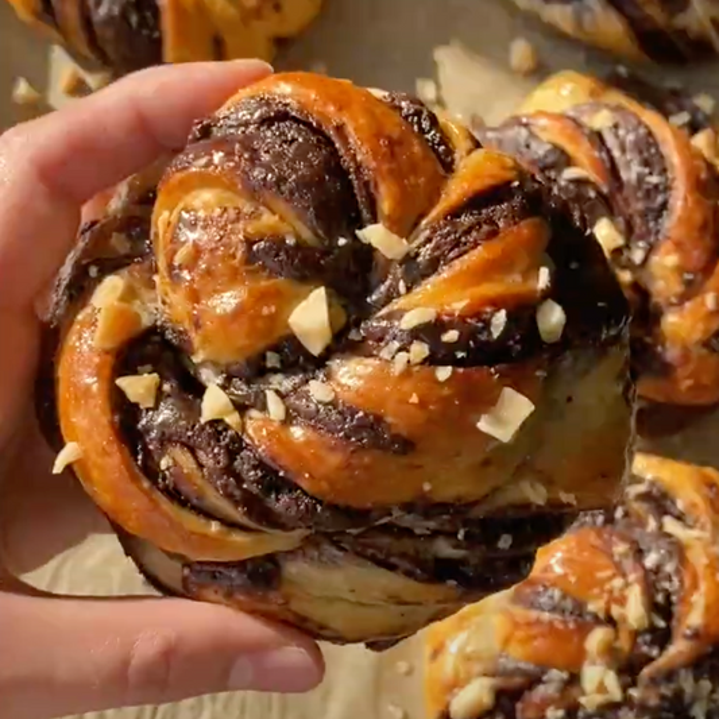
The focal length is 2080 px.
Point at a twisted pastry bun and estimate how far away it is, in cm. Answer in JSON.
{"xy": [339, 364], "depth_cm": 34.7}
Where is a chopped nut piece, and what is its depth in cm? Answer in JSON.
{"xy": [313, 321], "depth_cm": 34.4}
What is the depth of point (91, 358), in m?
0.369
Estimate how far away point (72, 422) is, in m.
0.370
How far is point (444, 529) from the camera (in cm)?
36.1
